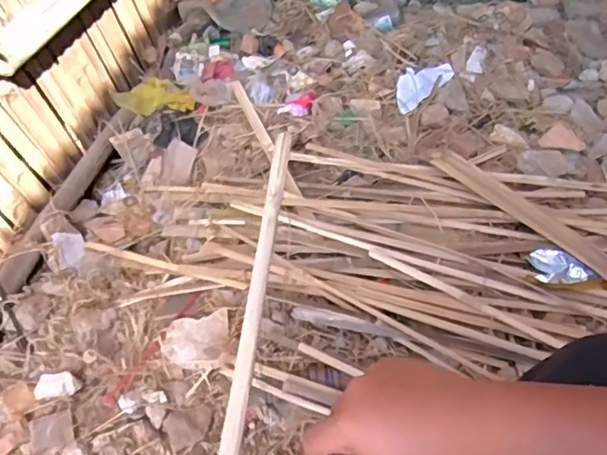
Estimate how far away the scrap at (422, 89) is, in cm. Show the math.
Opposite edges: (398, 108), (450, 65)
Actual size ≈ 16.3 cm
Size in pixels = √((450 − 398)² + (108 − 65)²) = 67 px
Focal length ≈ 530 px
Distance = focal length × actual size / size in pixels = 530 × 16.3 / 67 = 128.9 cm
